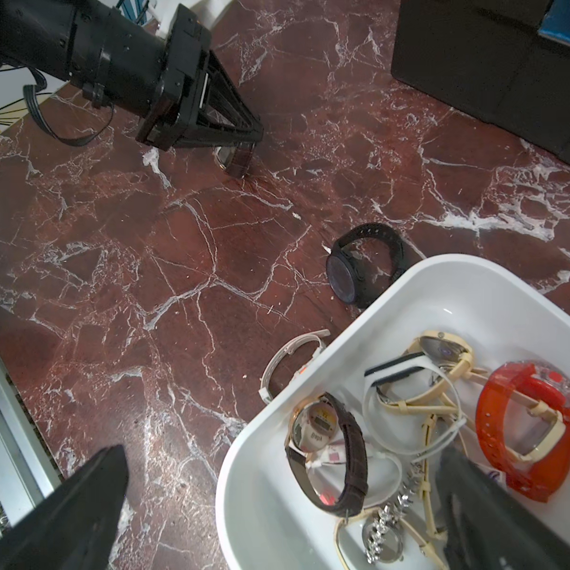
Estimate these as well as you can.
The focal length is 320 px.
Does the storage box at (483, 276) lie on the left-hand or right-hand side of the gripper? right
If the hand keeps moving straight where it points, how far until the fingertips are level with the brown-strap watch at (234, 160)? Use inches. 11.1
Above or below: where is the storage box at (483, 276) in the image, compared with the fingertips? above
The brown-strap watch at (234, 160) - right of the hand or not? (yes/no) no
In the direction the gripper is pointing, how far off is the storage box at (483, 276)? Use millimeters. 144
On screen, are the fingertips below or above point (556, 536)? above
